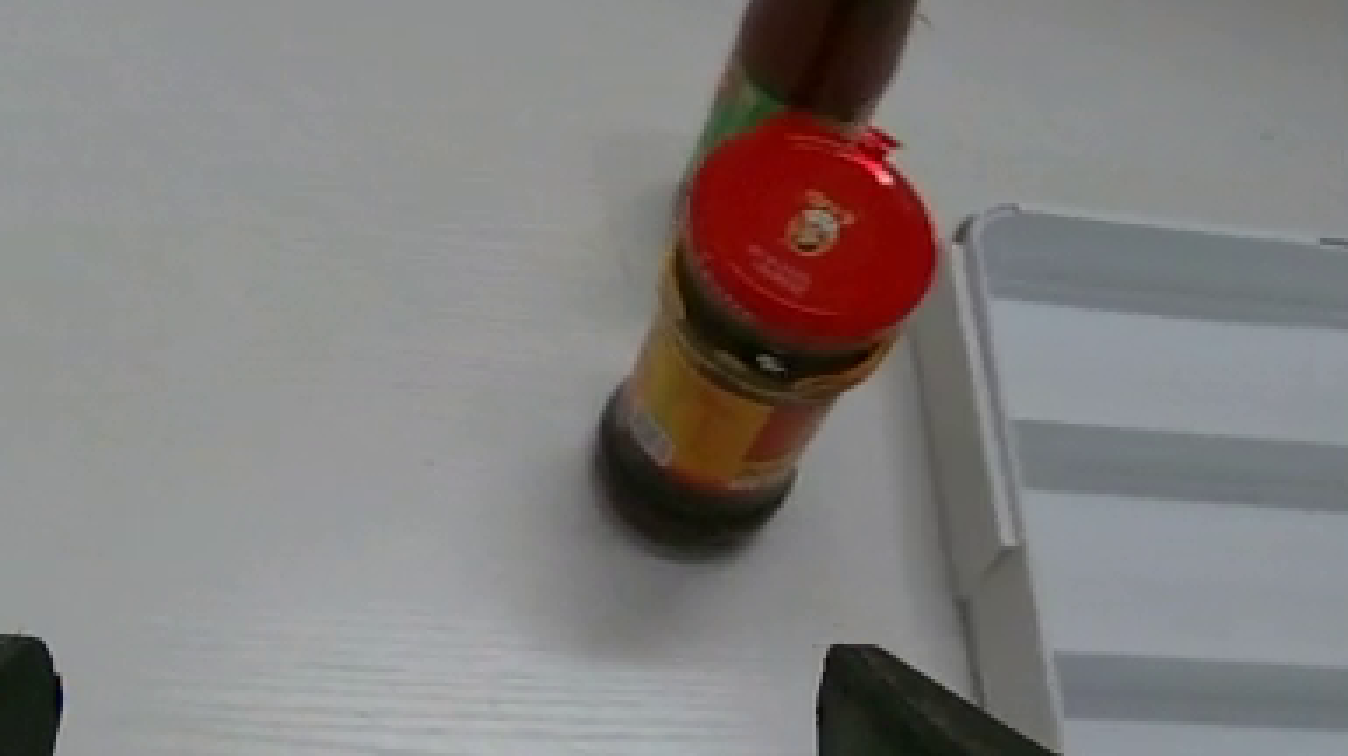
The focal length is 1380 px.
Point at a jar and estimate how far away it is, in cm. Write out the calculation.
Location: (803, 260)
Edges: (658, 296), (868, 374)
Size in pixels = √((868 − 658)² + (374 − 296)²) = 224 px
Physical size ≈ 5.8 cm
Depth = focal length × physical size / size in pixels = 1380 × 5.8 / 224 = 35.7 cm
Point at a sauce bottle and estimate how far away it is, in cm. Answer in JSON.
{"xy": [828, 22], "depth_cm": 40.7}
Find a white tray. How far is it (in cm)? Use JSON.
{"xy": [1286, 495], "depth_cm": 48.1}
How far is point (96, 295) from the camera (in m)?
0.468
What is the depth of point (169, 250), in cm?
48.0
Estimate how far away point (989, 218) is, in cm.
47.0
